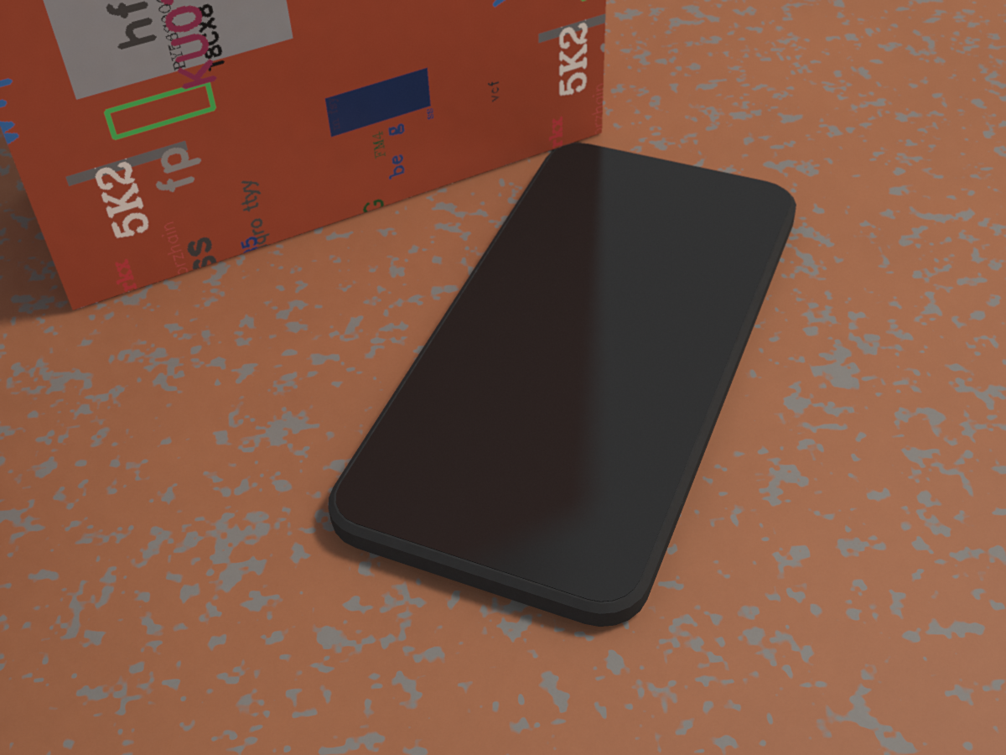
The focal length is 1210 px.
> Is pixel (186, 658) or pixel (53, 163) the nearer one?
Pixel (186, 658), I think.
> Is pixel (421, 632) or pixel (530, 365) the nearer one?
Pixel (421, 632), I think.
> Is pixel (606, 49) or pixel (576, 300) the nearer one?
Pixel (576, 300), I think.
